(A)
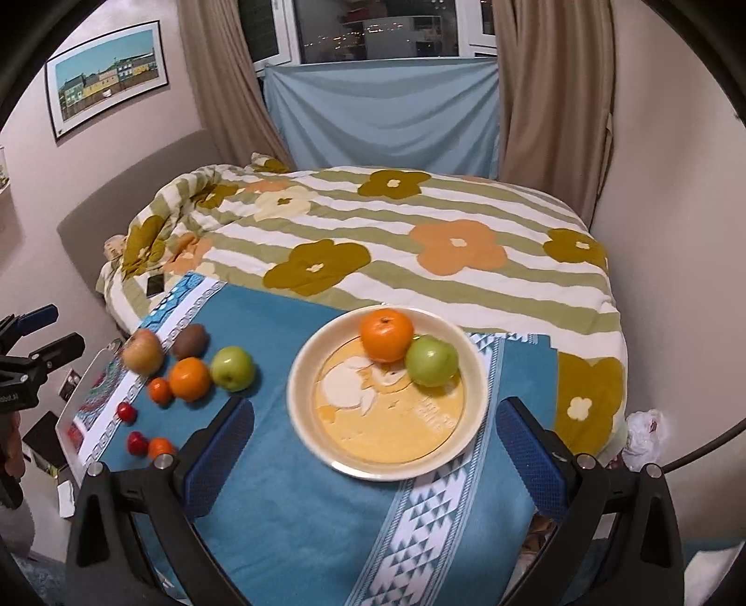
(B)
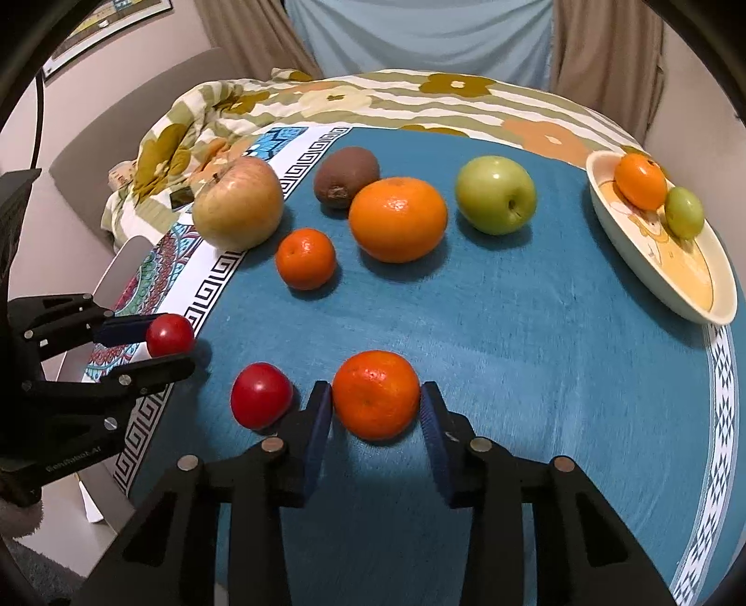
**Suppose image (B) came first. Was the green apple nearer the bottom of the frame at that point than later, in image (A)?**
no

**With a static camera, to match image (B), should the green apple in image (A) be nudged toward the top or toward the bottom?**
toward the top

